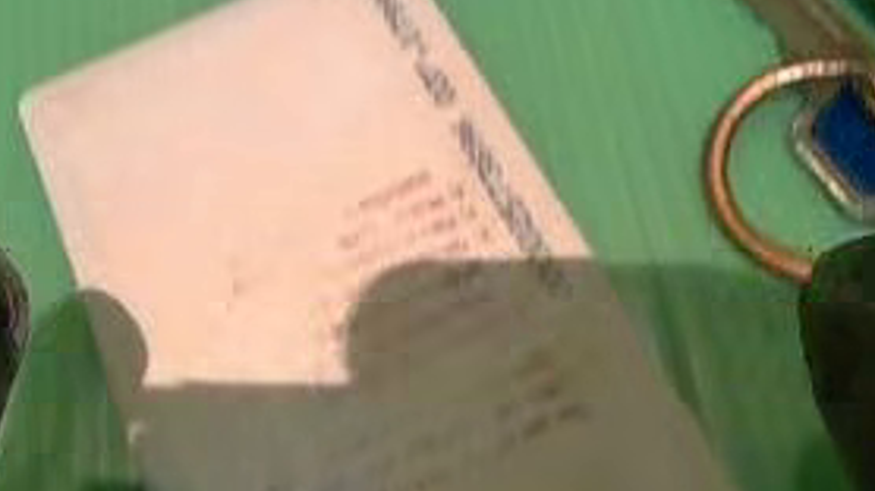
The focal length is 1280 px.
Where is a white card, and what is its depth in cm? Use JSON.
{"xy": [382, 379], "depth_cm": 11.4}
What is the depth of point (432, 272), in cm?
11.9
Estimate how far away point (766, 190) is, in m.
0.12
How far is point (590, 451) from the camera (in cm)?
10.7
